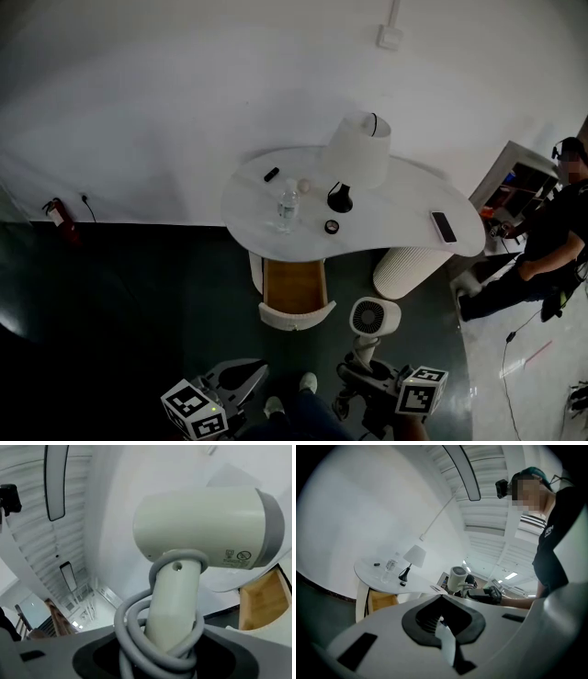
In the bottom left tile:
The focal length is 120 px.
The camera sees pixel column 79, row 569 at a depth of 282.5cm.
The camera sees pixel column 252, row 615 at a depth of 36.2cm.
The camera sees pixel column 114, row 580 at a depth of 236.7cm.
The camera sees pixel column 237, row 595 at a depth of 93.8cm.
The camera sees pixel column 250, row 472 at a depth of 26.8cm.
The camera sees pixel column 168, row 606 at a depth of 9.0cm.
